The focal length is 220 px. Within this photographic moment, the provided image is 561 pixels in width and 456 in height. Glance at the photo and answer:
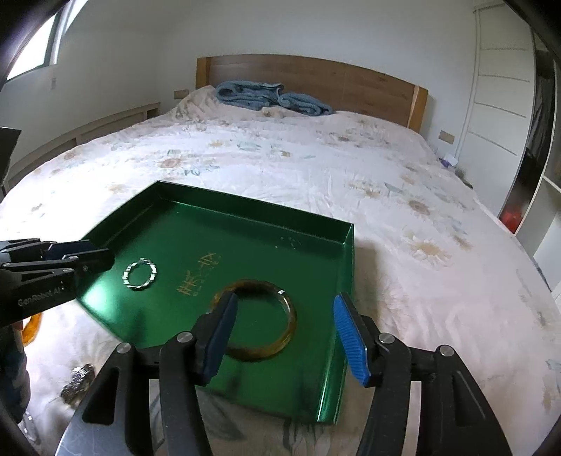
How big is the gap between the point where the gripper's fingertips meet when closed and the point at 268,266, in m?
0.101

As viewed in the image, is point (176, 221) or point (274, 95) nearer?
point (176, 221)

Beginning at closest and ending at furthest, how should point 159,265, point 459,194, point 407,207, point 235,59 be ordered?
point 159,265
point 407,207
point 459,194
point 235,59

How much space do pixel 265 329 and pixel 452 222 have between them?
1.491 ft

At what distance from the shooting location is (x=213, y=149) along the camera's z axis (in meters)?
0.531

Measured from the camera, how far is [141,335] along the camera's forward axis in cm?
14.2

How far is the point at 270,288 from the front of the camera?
195 mm

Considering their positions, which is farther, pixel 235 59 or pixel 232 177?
pixel 235 59

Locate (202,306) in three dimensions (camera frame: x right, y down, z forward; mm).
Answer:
(-75, 61, 178)

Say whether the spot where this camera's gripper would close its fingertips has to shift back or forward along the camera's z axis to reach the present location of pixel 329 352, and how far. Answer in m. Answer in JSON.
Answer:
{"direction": "forward", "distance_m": 0.030}

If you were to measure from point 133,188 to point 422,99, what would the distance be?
73.72 inches

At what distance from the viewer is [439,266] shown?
0.252 meters

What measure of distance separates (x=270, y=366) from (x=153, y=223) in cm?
23.8

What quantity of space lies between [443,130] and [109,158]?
2.217m

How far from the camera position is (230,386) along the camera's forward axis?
0.421ft

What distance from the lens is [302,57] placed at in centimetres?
117.8

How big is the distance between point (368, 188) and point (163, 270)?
1.321 feet

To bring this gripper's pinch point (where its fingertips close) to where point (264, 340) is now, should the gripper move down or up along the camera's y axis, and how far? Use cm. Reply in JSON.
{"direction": "down", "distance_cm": 4.6}

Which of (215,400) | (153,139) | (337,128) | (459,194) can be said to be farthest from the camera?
(337,128)

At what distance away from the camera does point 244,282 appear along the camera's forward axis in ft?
0.643

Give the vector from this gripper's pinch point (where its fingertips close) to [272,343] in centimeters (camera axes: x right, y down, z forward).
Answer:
(-1.1, 4.6, 2.7)

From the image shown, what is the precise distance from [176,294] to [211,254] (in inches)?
2.49

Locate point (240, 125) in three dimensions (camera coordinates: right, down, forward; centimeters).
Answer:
(-20.8, -52.1, 87.5)

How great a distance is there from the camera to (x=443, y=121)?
127.8 centimetres

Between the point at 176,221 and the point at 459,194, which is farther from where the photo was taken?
the point at 459,194

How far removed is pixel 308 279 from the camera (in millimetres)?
222

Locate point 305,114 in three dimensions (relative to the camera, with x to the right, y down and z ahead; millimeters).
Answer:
(125, -762, 1164)
